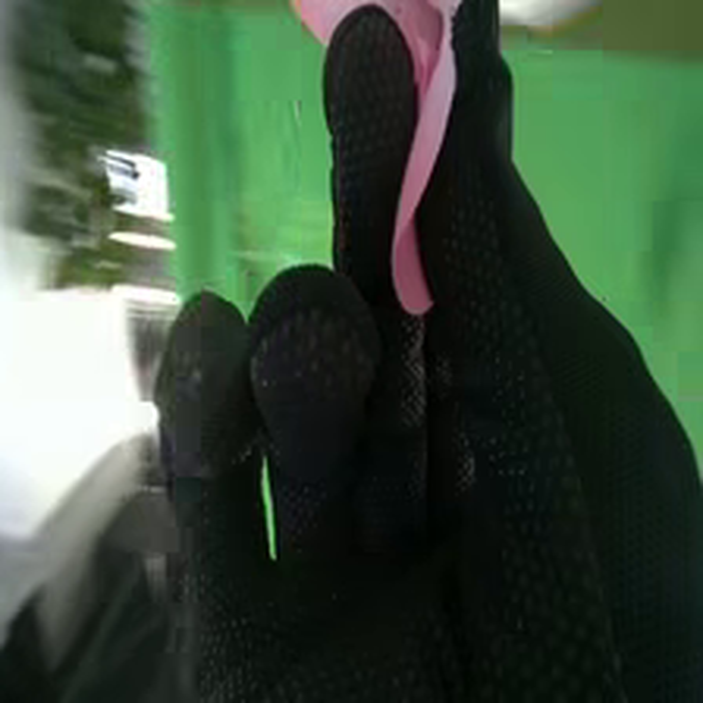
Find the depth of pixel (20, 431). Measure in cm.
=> Approximately 239.3 cm.
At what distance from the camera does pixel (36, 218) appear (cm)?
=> The camera is 233.4 cm from pixel (36, 218).
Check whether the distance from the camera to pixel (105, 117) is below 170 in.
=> yes
